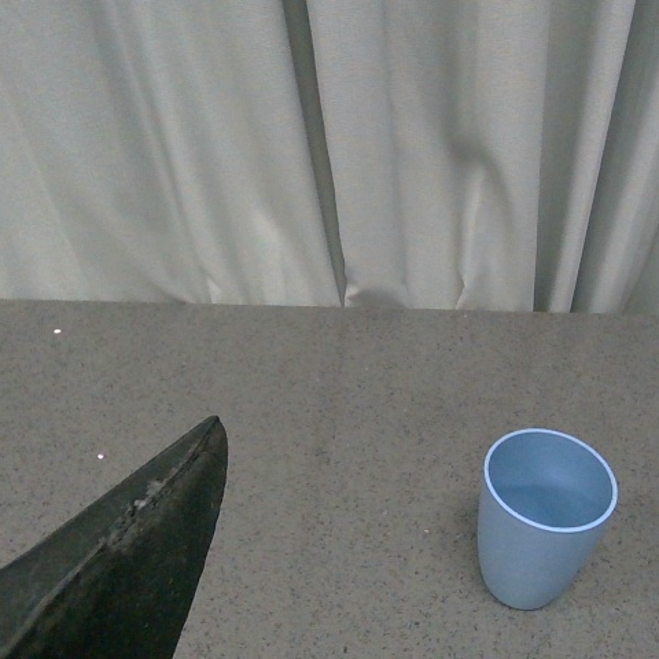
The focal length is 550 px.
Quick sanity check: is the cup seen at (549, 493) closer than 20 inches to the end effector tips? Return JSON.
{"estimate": true}
